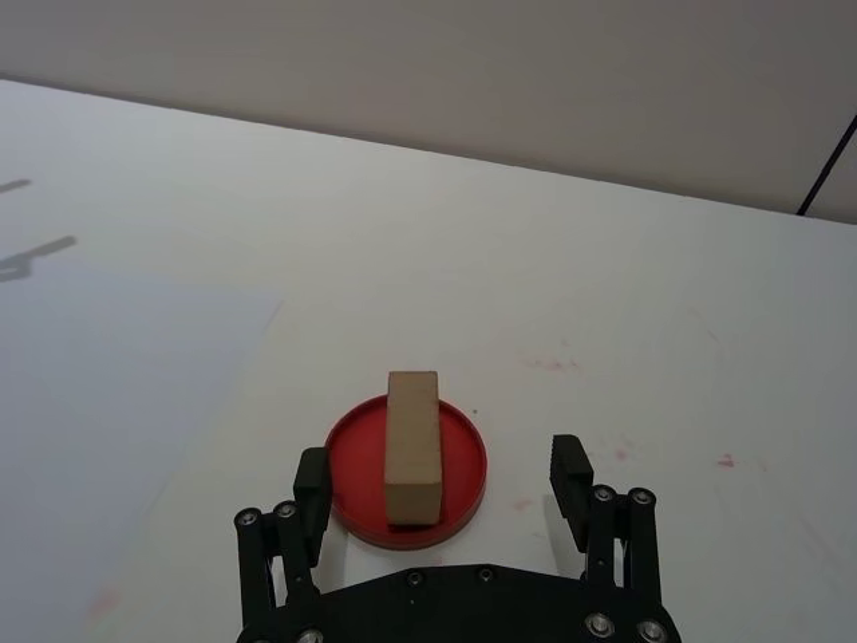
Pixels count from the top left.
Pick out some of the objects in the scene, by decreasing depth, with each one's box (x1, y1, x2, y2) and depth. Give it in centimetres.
white paper sheet: [0, 256, 280, 642]; 23.8 cm
red round lid: [327, 395, 487, 549]; 20.5 cm
wooden block: [384, 371, 443, 525]; 16.3 cm

